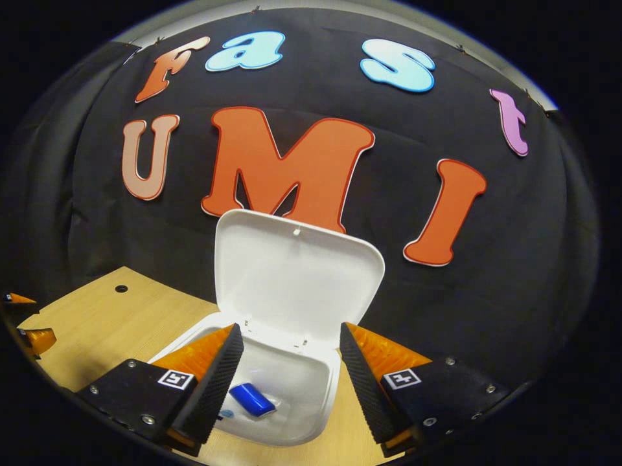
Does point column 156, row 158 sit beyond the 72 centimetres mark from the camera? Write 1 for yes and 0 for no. 0
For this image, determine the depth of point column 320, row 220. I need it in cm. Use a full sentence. The camera sees point column 320, row 220 at a depth of 44.2 centimetres.
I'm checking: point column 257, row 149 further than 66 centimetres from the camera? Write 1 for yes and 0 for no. 0
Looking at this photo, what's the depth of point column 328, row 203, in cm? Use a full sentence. The camera sees point column 328, row 203 at a depth of 42.5 centimetres.
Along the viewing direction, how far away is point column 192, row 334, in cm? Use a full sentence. The distance from the camera to point column 192, row 334 is 21.0 centimetres.
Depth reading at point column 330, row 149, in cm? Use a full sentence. Seen from the camera, point column 330, row 149 lies at a depth of 37.8 centimetres.
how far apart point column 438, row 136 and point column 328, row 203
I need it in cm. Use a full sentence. The actual distance between point column 438, row 136 and point column 328, row 203 is close to 31.0 centimetres.
